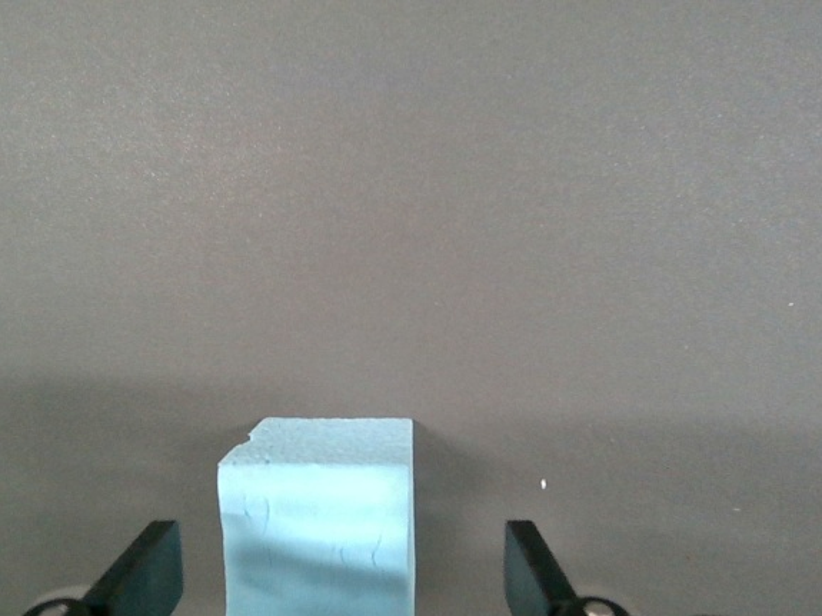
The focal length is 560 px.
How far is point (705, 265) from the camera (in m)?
0.206
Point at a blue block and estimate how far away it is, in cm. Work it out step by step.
Pixel: (315, 492)
Edge pixels: (225, 540), (413, 540)
Apparent span = 413 − 225 = 188 px
Physical span ≈ 5.7 cm
Distance = focal length × physical span / apparent span = 560 × 5.7 / 188 = 17.0 cm
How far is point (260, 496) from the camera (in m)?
0.164
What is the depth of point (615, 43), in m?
0.199
